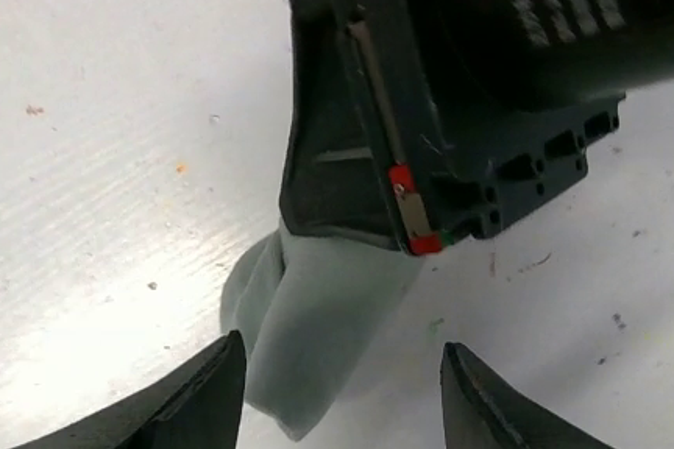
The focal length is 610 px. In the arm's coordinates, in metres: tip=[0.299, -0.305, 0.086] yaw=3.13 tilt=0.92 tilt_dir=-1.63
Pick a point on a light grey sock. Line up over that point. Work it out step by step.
Light grey sock: pixel (305, 301)
Where the gripper would land: (342, 343)
Offset right in the picture: about -0.012 m
Offset up in the picture: about 0.013 m
Picture right, in the arm's axes = (cos(yaw), sin(yaw)) = (cos(3.13), sin(3.13)) = (-1.000, 0.012)
Picture up, in the arm's axes = (-sin(yaw), cos(yaw)) = (-0.012, -1.000)
Move = offset right * picture right + offset up * picture up = -0.012 * (-1.000, 0.012) + 0.013 * (-0.012, -1.000) = (0.012, -0.013) m
Target = tip + move = (0.299, -0.305) + (0.012, -0.013) = (0.311, -0.318) m
Distance to move = sqrt(0.012^2 + (-0.013)^2) = 0.018 m
Lined up to begin with (within 0.02 m)? 0.018 < 0.02, so yes
